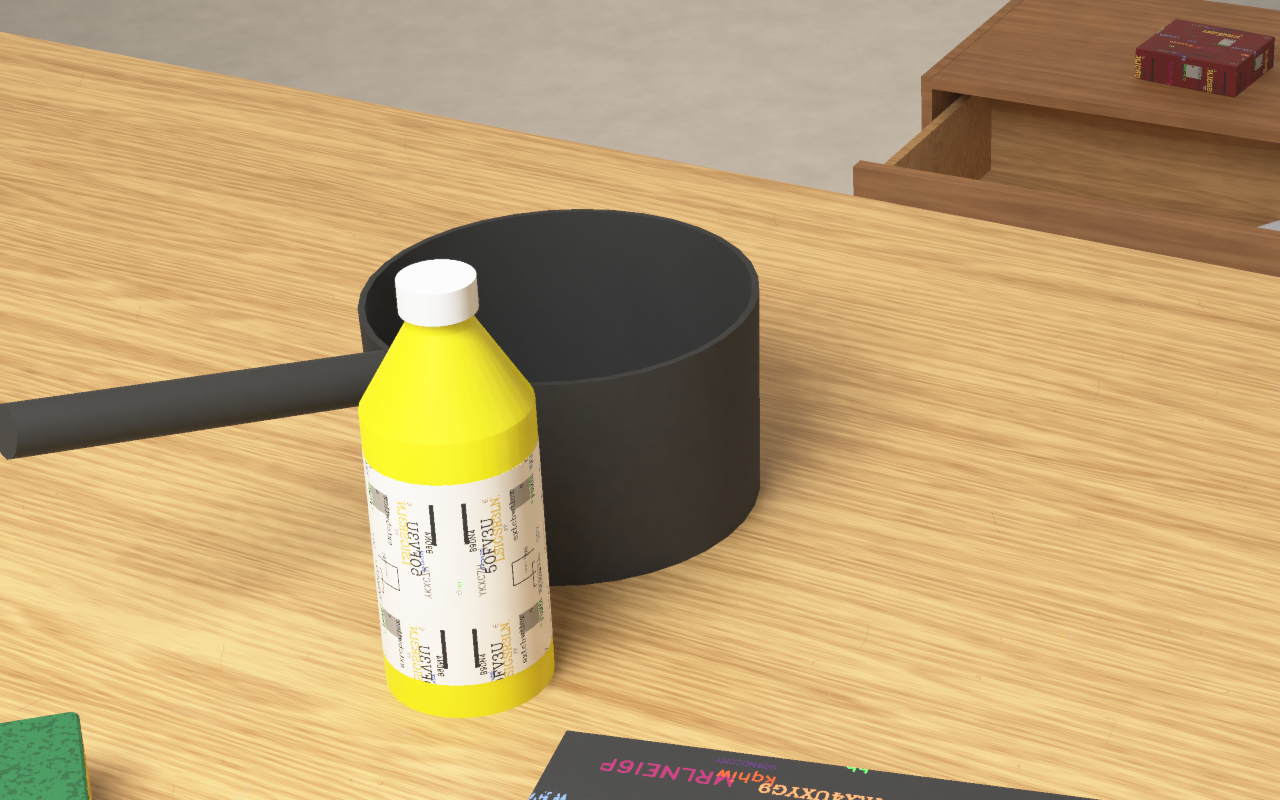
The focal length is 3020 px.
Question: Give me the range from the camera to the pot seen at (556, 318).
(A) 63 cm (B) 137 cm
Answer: B

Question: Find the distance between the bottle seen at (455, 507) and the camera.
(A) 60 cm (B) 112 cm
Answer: B

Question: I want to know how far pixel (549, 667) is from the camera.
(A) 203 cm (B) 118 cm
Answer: B

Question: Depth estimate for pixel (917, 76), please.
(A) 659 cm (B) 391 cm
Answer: B

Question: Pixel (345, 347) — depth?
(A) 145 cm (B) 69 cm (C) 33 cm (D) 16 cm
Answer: A

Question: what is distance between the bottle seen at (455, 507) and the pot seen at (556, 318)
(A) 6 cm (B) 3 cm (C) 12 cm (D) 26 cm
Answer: D

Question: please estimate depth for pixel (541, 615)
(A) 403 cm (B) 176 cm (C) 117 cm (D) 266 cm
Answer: C

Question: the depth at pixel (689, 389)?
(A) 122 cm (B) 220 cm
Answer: A

